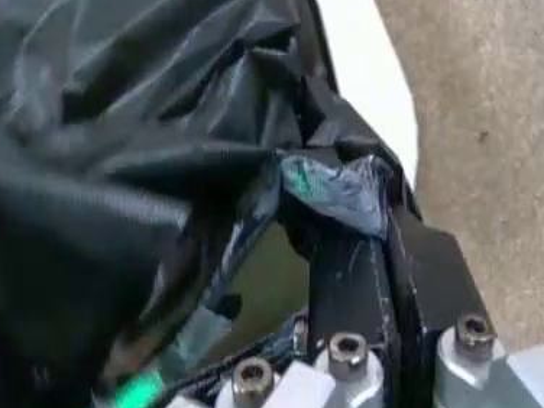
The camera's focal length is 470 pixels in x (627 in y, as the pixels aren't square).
Operator: The surface at x=413, y=235 closer than 20 cm to the lens?
Robot: Yes
Operator: As seen in the photo, which lies farther from the camera: the surface at x=437, y=164 or the surface at x=368, y=142?
Robot: The surface at x=437, y=164
Operator: How far is the surface at x=437, y=164 away from the surface at x=368, y=142, in centimetres?
Robot: About 27 cm
Operator: I'm trying to figure out if the surface at x=414, y=240 or the surface at x=478, y=342 is closer to the camera. Which?
Robot: The surface at x=478, y=342
